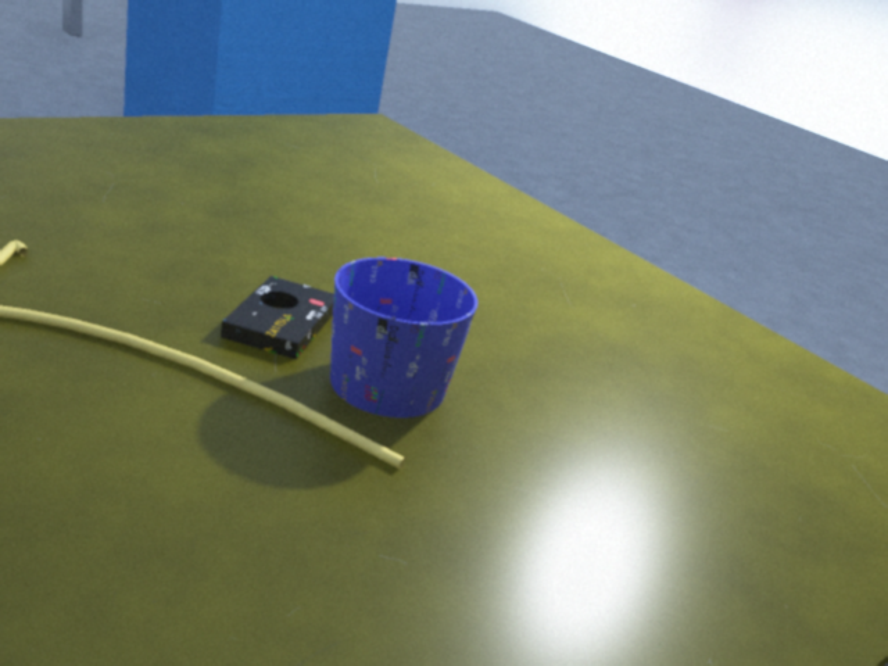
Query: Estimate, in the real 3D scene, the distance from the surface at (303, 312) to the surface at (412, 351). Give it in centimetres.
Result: Around 12.0 centimetres
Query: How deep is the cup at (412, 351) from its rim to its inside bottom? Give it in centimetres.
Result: Around 6.4 centimetres
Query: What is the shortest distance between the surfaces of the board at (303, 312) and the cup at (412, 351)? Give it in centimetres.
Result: Around 2.2 centimetres
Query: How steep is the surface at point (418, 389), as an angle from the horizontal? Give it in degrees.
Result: Around 84 deg
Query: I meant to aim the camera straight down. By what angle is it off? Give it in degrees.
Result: Around 63 deg
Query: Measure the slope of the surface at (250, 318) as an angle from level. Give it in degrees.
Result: Around 0 deg
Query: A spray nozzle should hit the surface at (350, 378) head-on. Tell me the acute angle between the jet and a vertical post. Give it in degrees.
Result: Around 84 deg
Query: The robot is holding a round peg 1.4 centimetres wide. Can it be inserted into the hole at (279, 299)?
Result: Yes
